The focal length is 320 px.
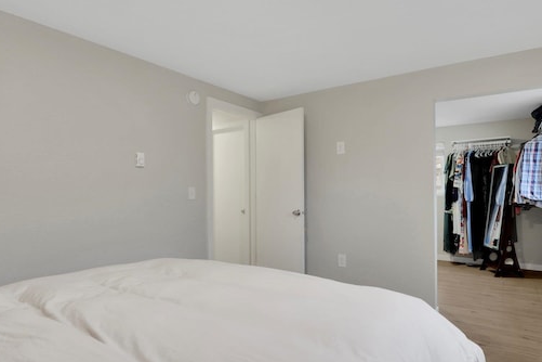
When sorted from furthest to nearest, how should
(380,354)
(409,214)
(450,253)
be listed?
1. (450,253)
2. (409,214)
3. (380,354)

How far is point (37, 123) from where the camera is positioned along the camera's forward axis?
201 centimetres

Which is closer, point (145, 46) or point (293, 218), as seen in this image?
point (145, 46)

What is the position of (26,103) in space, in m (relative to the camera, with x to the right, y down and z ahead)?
(-1.44, -0.46, 1.97)

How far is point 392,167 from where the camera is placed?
9.46 feet

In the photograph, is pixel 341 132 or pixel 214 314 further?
pixel 341 132

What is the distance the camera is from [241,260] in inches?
149

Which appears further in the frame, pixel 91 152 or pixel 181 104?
pixel 181 104

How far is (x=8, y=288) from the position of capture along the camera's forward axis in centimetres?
136

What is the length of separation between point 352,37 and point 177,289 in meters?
1.88

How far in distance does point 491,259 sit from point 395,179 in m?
2.82

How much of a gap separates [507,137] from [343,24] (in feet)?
12.5

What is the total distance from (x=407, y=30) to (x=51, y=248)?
104 inches

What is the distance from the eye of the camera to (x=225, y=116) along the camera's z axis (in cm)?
389

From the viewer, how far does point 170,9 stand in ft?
6.10

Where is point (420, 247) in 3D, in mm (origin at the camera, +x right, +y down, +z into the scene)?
(1290, 574, 2717)

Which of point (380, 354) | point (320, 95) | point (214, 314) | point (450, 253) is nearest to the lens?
point (380, 354)

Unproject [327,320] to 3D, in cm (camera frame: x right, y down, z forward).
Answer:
(17, 42, 96)

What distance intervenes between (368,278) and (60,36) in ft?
9.96

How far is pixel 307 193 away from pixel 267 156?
585 millimetres

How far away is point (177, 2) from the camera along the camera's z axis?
1.79 m

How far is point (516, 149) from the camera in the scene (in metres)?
4.39

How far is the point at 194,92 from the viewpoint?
296 cm
